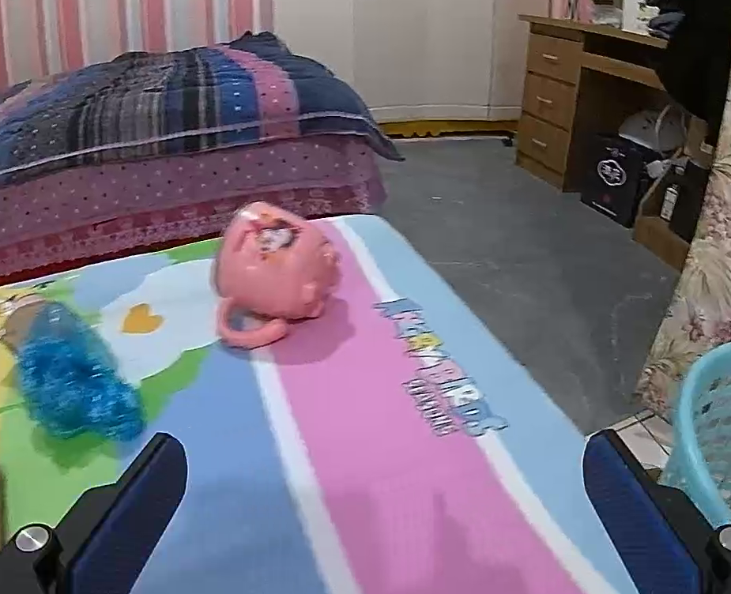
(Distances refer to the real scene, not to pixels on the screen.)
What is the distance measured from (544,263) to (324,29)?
5.160 feet

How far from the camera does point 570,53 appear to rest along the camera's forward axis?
5.475ft

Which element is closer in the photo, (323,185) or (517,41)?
(323,185)

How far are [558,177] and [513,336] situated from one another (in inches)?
44.15

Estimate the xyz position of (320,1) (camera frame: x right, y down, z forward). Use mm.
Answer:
(-226, -1420, 2036)

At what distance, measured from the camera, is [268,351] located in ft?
1.076

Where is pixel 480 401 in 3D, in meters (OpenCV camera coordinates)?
(0.070, 0.063, 0.287)

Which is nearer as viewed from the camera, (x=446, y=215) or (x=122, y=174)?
(x=122, y=174)

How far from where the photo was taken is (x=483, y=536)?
0.698ft

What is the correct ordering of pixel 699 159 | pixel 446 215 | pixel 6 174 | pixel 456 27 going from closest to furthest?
pixel 6 174 < pixel 699 159 < pixel 446 215 < pixel 456 27

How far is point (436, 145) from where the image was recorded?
243.2cm

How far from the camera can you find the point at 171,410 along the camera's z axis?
0.280 meters

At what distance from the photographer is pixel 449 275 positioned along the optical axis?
4.502ft

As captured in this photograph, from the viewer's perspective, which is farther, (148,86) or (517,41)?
(517,41)

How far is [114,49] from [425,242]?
7.337ft

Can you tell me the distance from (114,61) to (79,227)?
1.742m

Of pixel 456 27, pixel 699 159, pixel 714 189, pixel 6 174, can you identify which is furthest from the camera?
pixel 456 27

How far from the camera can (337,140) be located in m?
1.035

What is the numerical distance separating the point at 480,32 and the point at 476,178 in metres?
0.976

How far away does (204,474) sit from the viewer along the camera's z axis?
24.2 centimetres

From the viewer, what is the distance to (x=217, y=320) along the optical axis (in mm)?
335

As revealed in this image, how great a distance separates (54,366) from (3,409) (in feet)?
0.251

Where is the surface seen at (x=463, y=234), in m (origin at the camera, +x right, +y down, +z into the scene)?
(0.323, -0.206, 1.587)
